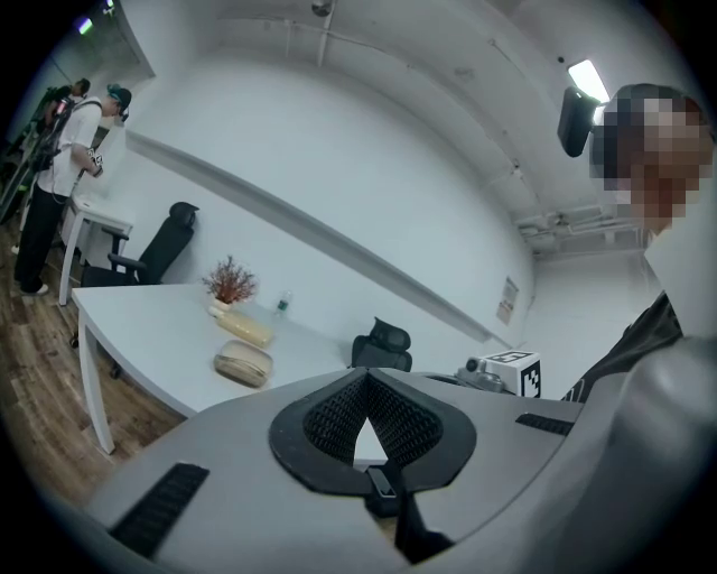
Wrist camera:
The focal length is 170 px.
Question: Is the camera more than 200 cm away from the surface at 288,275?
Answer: No

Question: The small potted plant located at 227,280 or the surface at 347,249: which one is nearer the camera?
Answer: The small potted plant located at 227,280

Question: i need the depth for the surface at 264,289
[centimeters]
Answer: Roughly 112.5 cm

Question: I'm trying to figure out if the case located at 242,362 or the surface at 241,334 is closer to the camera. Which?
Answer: The case located at 242,362

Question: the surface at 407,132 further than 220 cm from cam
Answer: No

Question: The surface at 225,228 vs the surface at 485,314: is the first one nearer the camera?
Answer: Yes

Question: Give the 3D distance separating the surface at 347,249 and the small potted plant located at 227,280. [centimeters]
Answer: Roughly 86.9 cm

